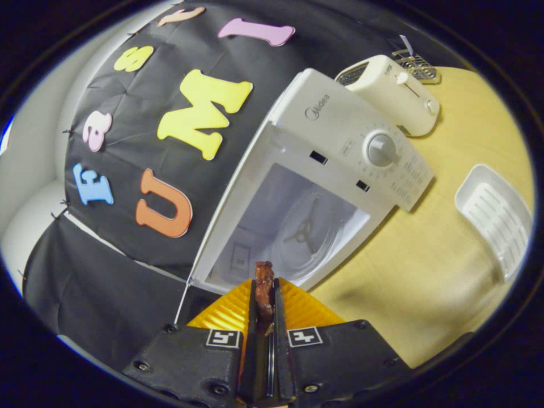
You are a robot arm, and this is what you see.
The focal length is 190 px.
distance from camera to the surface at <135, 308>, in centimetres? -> The surface at <135, 308> lies at roughly 53.1 centimetres from the camera.
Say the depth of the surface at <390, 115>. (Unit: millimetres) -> The distance from the camera to the surface at <390, 115> is 160 millimetres.
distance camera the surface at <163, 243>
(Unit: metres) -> In camera coordinates, the surface at <163, 243> has a depth of 0.808 metres.
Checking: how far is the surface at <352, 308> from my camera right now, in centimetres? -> The surface at <352, 308> has a depth from the camera of 23.2 centimetres.
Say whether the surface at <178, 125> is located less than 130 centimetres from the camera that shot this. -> Yes
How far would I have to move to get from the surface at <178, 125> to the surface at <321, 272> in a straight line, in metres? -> A straight line from the surface at <178, 125> to the surface at <321, 272> would be 0.743 metres long.
